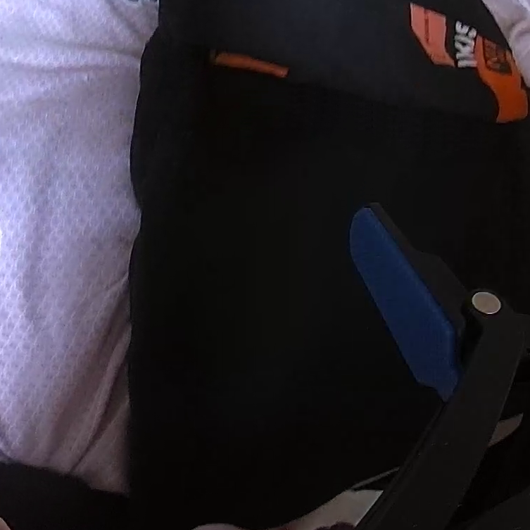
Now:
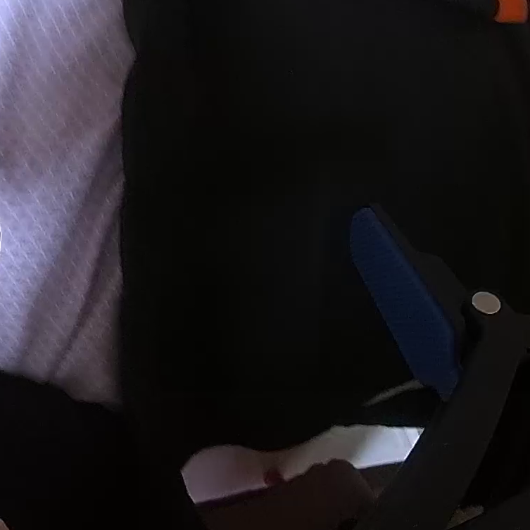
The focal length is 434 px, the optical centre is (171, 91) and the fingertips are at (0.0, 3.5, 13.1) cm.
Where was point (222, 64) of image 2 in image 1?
[217, 228]
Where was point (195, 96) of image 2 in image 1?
[192, 262]
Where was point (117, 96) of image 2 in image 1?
[126, 258]
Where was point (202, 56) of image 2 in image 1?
[199, 224]
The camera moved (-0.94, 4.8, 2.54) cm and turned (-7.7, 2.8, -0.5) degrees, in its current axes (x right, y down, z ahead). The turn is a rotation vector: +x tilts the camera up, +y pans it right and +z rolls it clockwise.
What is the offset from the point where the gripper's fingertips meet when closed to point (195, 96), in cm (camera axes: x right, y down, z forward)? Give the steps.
In image 1: (192, 262)
Lens distortion: too large to triangulate
Depth ≈ 16.0 cm
Right of the camera = (x - centre x) * depth / focal length = (195 - 171) * 16.0 / 434 = 0.9 cm
Down from the camera = (y - centre y) * depth / focal length = (96 - 91) * 16.0 / 434 = 0.2 cm
Offset = (right, down, depth) - fingertips = (0.9, 0.2, 16.0) - (0.0, 3.5, 13.1) = (0.9, -3.3, 2.9) cm
Between the fingers? no
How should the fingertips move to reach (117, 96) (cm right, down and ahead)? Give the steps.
In image 1: (126, 258)
Lens distortion: too large to triangulate
Depth ≈ 16.9 cm
Right of the camera = (x - centre x) * depth / focal length = (117 - 171) * 16.9 / 434 = -2.1 cm
Down from the camera = (y - centre y) * depth / focal length = (96 - 91) * 16.9 / 434 = 0.2 cm
Offset = (right, down, depth) - fingertips = (-2.1, 0.2, 16.9) - (0.0, 3.5, 13.1) = (-2.1, -3.3, 3.8) cm
Between the fingers? no
